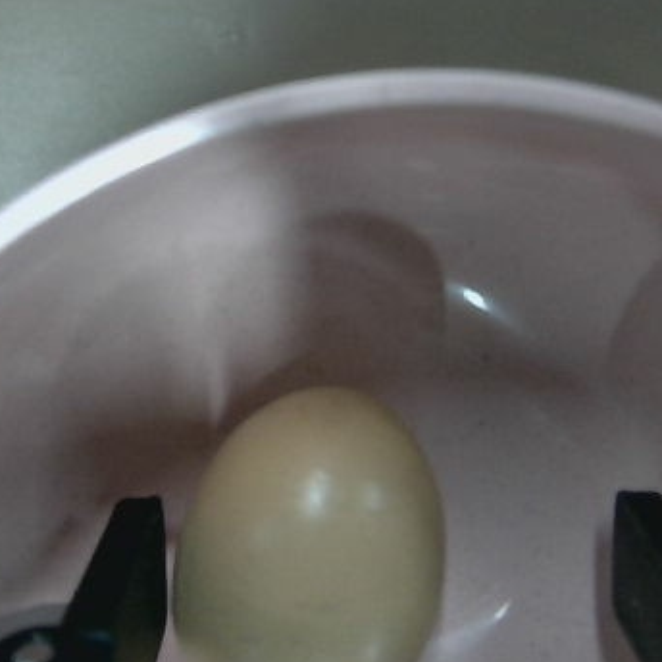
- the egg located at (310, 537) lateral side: Left
